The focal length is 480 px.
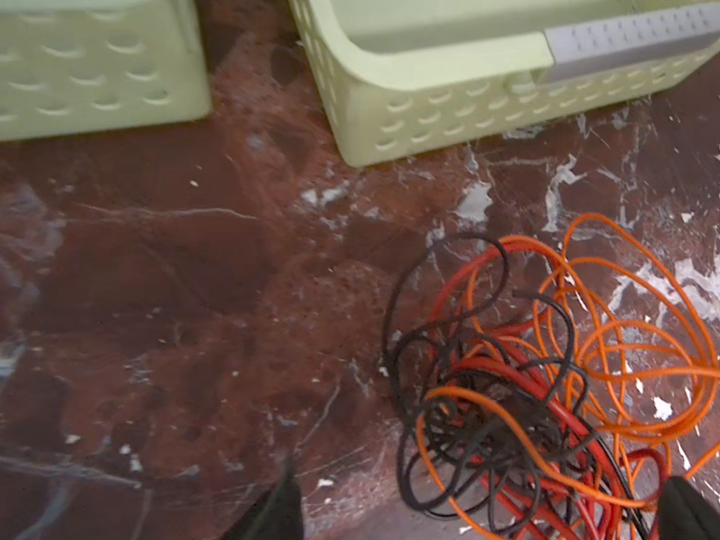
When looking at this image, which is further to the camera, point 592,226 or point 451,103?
point 592,226

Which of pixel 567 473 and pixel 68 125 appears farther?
pixel 68 125

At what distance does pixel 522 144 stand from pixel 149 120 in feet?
0.509

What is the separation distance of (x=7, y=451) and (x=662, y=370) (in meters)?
0.234

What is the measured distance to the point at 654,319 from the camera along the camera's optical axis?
20.6 cm

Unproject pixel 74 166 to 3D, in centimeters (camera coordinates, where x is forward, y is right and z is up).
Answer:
(20.2, -9.9, 3.6)

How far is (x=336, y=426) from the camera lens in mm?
189

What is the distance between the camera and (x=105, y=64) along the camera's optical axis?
0.535ft

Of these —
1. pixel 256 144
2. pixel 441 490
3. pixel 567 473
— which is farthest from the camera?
pixel 256 144

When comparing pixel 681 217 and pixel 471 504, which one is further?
pixel 681 217

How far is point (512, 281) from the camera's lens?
0.671 ft

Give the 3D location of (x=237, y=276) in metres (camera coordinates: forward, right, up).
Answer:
(0.198, -0.043, -0.001)

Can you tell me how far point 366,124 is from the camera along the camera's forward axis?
0.165 m

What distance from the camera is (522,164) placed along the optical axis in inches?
8.52

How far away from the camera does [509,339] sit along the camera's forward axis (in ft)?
0.644

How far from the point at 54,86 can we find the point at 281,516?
14.4 centimetres

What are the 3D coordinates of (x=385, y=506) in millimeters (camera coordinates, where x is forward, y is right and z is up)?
(185, 12, -81)

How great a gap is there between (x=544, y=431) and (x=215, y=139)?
0.164m

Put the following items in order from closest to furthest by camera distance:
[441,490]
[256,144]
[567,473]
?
[567,473] → [441,490] → [256,144]

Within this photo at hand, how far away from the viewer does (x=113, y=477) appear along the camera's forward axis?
0.183 meters

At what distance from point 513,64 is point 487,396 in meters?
0.106

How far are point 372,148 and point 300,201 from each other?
0.123 feet

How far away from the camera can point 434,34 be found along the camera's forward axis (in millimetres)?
223
